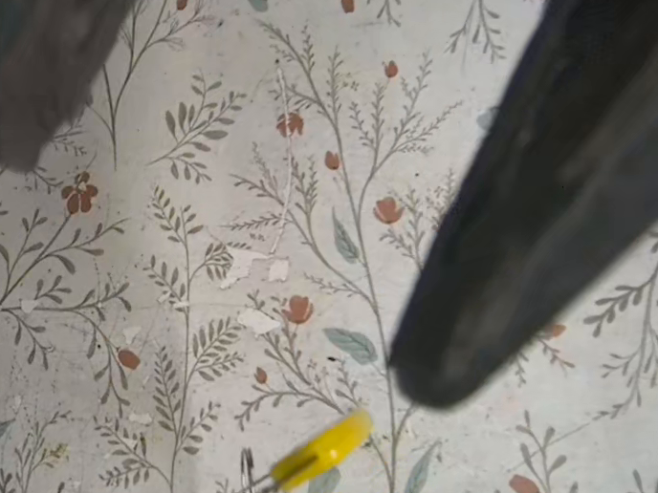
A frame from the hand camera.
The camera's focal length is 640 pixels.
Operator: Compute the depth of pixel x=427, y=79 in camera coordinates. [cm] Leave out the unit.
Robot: 33.0
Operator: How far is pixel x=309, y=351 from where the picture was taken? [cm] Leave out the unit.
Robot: 30.1
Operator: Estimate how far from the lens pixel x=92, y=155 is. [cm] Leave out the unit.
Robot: 30.4
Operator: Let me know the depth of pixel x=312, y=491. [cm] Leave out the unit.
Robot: 29.1
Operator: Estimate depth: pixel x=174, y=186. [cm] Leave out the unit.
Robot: 30.6
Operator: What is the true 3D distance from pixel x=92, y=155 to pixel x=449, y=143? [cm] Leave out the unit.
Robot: 16.3
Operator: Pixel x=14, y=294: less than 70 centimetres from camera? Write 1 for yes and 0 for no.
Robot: 1
